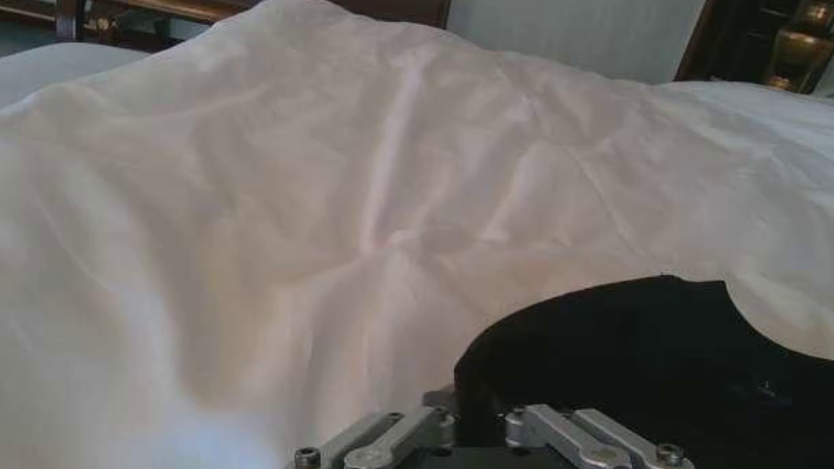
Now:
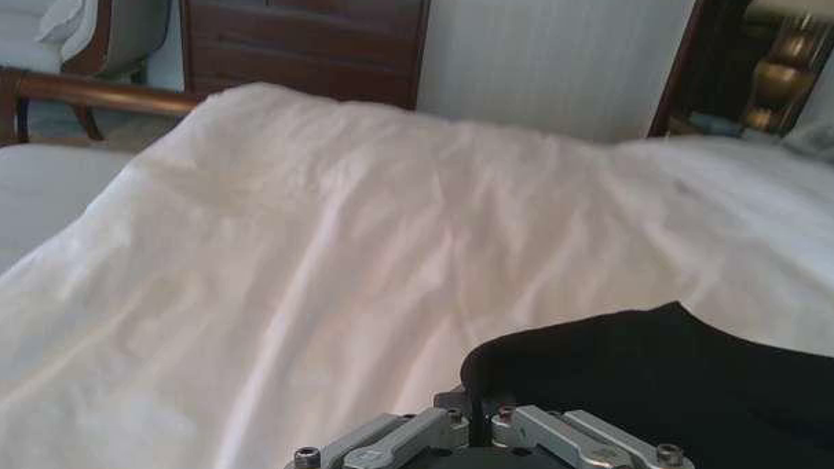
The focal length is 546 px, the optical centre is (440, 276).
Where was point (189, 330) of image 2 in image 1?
[317, 114]
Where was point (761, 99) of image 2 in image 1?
[781, 66]
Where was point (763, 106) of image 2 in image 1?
[781, 74]
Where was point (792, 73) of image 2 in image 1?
[812, 41]
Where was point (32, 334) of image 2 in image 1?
[187, 90]
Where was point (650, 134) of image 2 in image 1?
hidden
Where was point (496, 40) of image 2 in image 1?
[517, 8]
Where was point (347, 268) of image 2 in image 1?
[440, 105]
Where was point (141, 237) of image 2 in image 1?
[253, 57]
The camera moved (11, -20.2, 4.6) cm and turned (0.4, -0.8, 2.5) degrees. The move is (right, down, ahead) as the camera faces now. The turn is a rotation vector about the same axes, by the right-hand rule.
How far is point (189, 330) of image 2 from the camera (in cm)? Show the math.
Same point in image 1: (317, 114)
Lens distortion: small
Corrected for the turn = (317, 114) rotated by (-0.4, 0.8, -2.5) degrees = (318, 124)
Disparity in y = 124 - 330 = -206 px
Pixels from centre = 124 - 276 = -152 px
Depth = (focal length * move down - pixels from centre * move ahead) / disparity = (546 * (-20.2) - (-152) * 4.6) / (-206) = (-11029.2 - (-699.2)) / (-206) = -10330 / (-206) = 50.1 cm
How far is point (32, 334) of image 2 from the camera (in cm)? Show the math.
Same point in image 1: (187, 90)
Lens distortion: small
Corrected for the turn = (187, 90) rotated by (-0.4, 0.8, -2.5) degrees = (189, 106)
Disparity in y = 106 - 334 = -228 px
Pixels from centre = 106 - 276 = -170 px
Depth = (focal length * move down - pixels from centre * move ahead) / disparity = (546 * (-20.2) - (-170) * 4.6) / (-228) = (-11029.2 - (-782)) / (-228) = -10247.2 / (-228) = 44.9 cm
